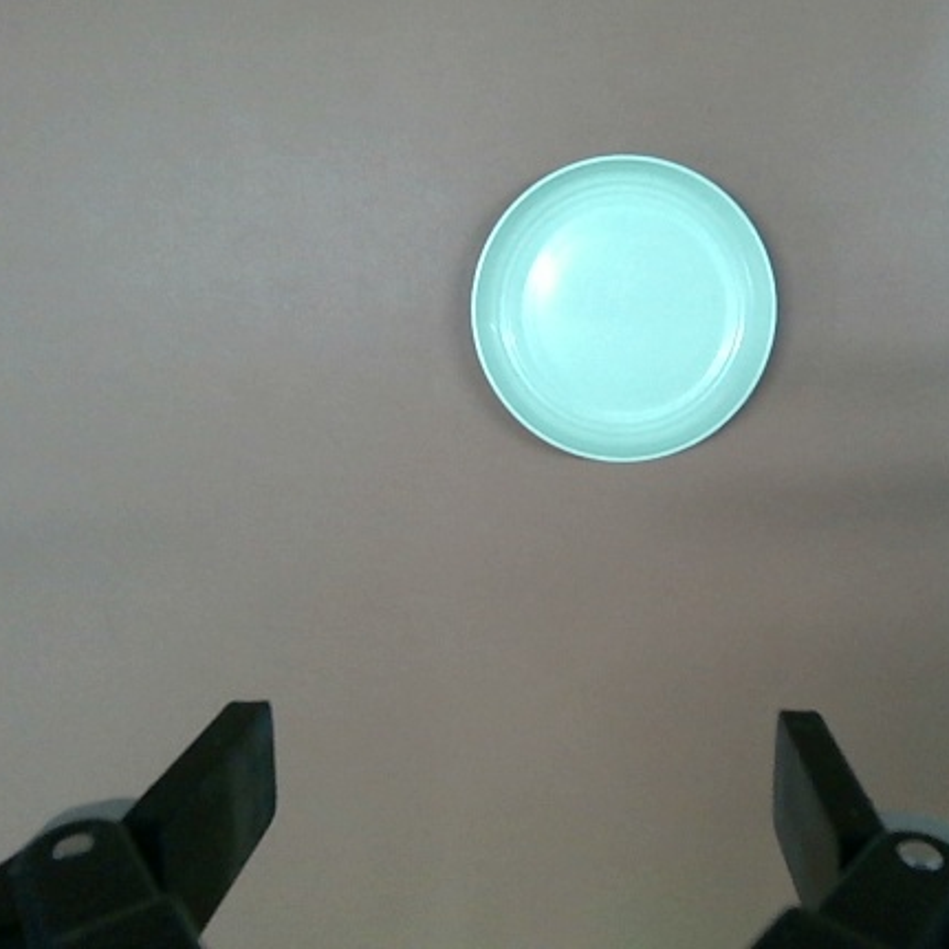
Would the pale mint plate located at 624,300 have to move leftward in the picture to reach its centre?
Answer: Yes
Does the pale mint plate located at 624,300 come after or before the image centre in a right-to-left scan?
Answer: Before
